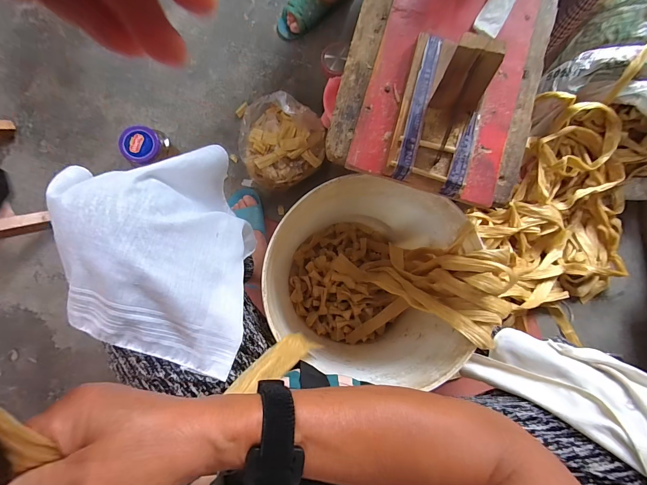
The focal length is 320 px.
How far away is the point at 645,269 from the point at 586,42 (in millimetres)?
587

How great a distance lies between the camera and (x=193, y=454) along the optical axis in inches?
7.07

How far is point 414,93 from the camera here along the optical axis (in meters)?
0.34

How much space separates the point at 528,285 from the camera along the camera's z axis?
767 mm

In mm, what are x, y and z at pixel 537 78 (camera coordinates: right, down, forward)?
(256, -196, 384)

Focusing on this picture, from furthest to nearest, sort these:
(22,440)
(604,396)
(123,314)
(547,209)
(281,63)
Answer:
1. (281,63)
2. (547,209)
3. (604,396)
4. (123,314)
5. (22,440)

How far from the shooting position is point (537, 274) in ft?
2.50

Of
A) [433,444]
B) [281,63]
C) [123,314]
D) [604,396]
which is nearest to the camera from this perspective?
[433,444]

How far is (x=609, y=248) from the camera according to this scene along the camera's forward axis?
2.553 feet

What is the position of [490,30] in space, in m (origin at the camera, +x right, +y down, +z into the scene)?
(0.193, -0.245, 0.371)

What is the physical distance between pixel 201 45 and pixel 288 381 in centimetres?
84.8

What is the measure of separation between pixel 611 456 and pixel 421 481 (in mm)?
277

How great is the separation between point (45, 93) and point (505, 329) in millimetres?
1155

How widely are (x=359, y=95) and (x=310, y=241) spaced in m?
0.40

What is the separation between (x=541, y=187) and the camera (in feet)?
2.42

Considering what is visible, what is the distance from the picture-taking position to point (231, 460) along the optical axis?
190 millimetres

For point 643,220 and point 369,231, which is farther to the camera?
point 643,220

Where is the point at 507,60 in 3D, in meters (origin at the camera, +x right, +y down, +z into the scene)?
(0.214, -0.212, 0.375)

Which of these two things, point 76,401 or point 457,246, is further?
point 457,246

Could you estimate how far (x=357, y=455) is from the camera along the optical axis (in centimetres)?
21.0

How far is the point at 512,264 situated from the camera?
72.7cm

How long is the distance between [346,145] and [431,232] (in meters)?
0.25

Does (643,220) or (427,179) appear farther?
(643,220)
